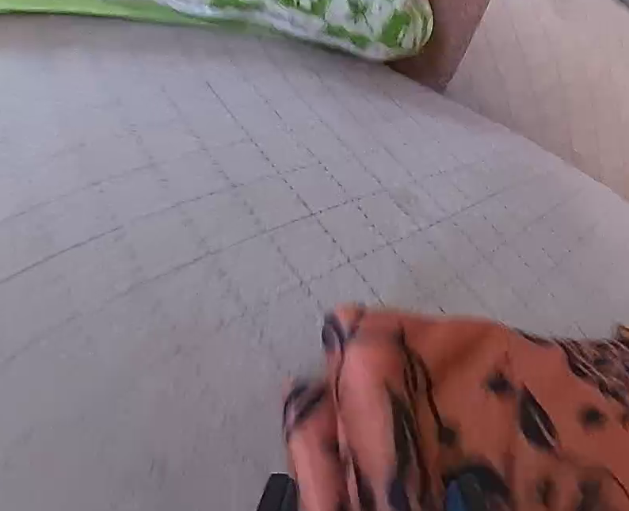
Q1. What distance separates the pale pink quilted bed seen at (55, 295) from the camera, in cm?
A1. Somewhere near 18.3 centimetres.

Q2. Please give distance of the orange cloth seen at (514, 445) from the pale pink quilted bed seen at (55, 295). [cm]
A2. 19.2 centimetres or so.

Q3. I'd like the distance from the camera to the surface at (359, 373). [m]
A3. About 0.145 metres from the camera.

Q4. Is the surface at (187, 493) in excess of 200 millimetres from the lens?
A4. No.

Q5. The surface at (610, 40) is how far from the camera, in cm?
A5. Its depth is about 47.3 centimetres.

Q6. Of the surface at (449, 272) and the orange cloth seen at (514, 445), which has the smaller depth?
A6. The orange cloth seen at (514, 445).

